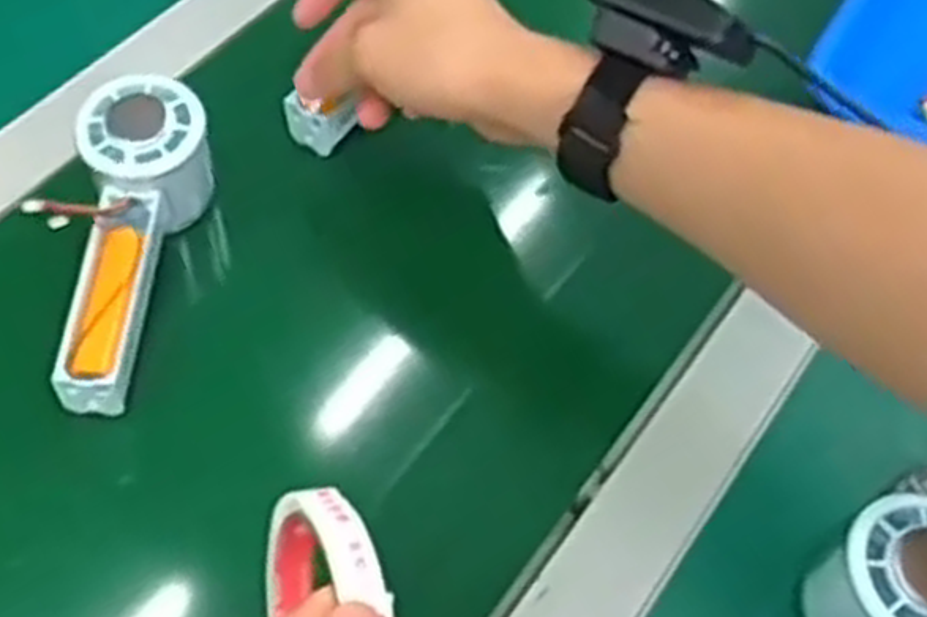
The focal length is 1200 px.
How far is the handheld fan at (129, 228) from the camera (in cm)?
55.2
